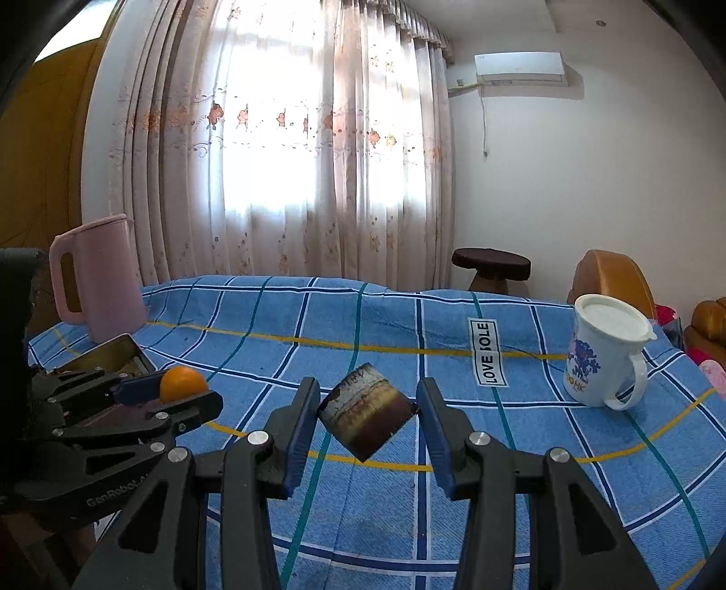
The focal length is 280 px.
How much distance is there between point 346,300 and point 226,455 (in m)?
0.30

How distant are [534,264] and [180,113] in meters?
2.55

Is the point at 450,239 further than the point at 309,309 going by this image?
Yes

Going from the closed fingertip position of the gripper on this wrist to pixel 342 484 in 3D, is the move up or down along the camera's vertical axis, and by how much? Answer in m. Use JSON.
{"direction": "down", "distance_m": 0.083}

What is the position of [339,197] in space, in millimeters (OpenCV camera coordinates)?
(-140, -608, 1384)

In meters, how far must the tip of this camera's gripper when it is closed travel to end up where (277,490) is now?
0.07

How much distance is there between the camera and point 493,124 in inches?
71.95

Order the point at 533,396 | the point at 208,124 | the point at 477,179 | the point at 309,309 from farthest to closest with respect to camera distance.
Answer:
1. the point at 477,179
2. the point at 208,124
3. the point at 309,309
4. the point at 533,396

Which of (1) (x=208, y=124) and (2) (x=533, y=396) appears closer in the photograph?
(2) (x=533, y=396)

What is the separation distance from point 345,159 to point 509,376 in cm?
142.9

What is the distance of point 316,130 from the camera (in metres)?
1.19

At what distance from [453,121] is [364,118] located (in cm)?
123.6

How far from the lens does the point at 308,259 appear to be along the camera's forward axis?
142.9cm

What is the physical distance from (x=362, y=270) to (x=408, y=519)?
1.59 m

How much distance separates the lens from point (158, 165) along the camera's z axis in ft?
2.35

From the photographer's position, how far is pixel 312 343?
340mm

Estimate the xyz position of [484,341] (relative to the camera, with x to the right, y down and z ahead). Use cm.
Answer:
(13.9, 3.4, 30.5)

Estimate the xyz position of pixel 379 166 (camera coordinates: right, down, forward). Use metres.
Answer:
(0.082, -0.918, 1.586)

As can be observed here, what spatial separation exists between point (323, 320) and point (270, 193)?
105.0 cm

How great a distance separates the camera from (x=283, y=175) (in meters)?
1.17

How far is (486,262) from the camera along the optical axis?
175.9cm

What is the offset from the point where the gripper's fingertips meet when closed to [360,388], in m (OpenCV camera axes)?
(-0.003, -0.008, -0.026)

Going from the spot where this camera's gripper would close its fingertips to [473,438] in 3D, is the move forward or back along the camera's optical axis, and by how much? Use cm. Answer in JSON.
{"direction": "back", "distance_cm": 5.4}

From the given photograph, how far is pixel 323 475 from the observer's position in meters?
0.17

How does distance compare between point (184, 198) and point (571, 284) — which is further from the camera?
point (571, 284)

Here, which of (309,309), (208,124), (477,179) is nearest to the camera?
(309,309)

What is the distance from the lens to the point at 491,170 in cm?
201.1
